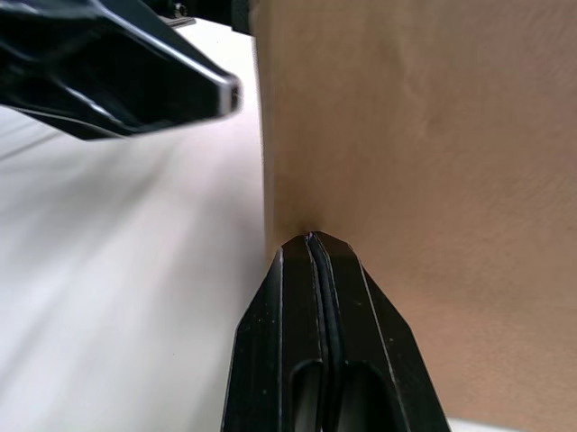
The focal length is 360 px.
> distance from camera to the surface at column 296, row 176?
85 millimetres
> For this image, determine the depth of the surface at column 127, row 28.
82 millimetres
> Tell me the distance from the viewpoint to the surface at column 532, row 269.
85 millimetres
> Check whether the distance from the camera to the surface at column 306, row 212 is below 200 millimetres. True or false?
true
